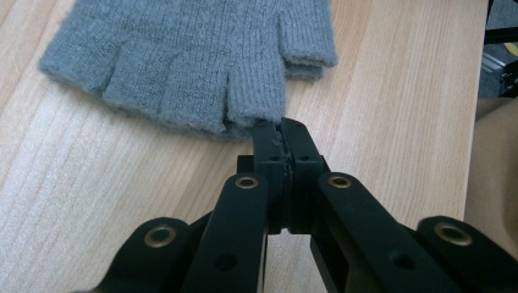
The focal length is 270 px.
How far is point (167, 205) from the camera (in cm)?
11.0
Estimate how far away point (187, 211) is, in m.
0.11
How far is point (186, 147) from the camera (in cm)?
11.7
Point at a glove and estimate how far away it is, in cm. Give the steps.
Pixel: (185, 55)
Endpoints: (39, 67), (323, 67)
Size in pixels = 323 - 39 = 284 px
Actual size ≈ 12.4 cm
Distance from the camera = focal length * actual size / size in pixels = 270 * 12.4 / 284 = 11.8 cm
